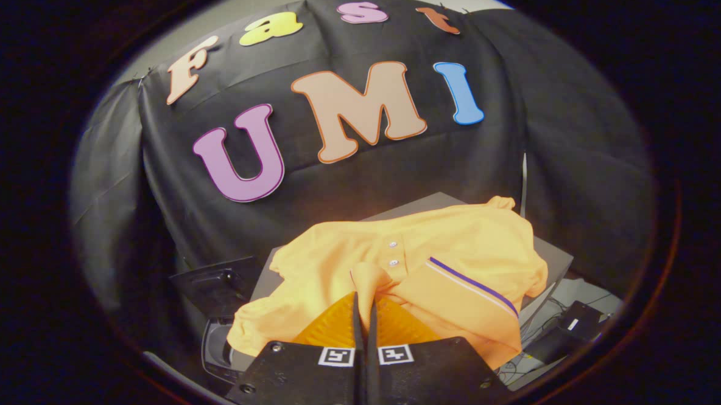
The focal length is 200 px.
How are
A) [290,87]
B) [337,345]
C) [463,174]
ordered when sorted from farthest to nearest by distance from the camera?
1. [463,174]
2. [290,87]
3. [337,345]

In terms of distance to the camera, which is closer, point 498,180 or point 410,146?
point 410,146

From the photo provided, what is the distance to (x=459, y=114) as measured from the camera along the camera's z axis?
1.777ft

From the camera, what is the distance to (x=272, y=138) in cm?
47.0

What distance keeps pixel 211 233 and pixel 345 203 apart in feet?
1.572

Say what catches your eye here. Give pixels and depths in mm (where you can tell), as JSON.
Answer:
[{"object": "orange polo shirt", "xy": [435, 253]}, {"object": "black box", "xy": [566, 332]}, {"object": "washing machine", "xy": [551, 256]}, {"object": "dark raised lid", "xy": [216, 284], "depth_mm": 339}]

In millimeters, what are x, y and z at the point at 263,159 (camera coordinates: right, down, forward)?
(-264, -137, 488)

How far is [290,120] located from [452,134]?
0.486 metres

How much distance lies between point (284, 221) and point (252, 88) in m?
0.460

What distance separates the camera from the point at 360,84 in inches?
18.07

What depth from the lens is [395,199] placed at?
59.3 cm

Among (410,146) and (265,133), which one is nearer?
(265,133)

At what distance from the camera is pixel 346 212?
0.579m

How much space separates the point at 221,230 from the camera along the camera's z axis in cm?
53.9

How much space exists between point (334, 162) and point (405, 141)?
0.213 metres

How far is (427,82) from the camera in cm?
49.1

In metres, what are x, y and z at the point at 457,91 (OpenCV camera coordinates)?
(0.317, -0.436, 0.514)

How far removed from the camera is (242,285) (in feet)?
1.207
